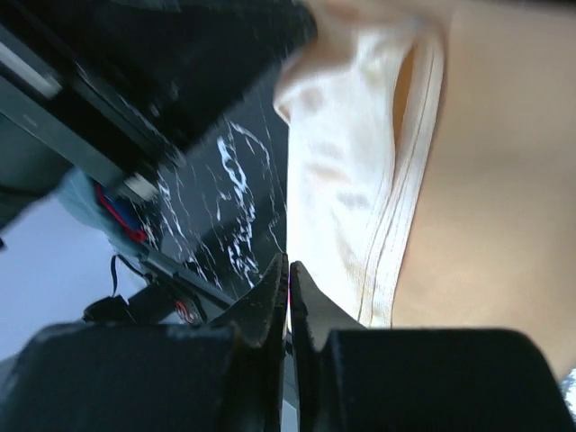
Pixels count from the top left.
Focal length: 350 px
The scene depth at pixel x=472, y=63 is 0.126 m.
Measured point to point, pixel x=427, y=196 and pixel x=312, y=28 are 0.091 m apart.
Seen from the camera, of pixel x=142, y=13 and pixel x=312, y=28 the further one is pixel x=312, y=28.
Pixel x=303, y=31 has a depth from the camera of 0.147 m.
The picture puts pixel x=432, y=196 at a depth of 0.164 m.
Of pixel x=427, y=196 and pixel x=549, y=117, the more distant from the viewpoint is pixel x=427, y=196.
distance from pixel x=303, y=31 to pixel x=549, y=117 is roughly 0.098 m
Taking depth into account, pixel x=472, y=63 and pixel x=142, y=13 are 0.119 m apart.
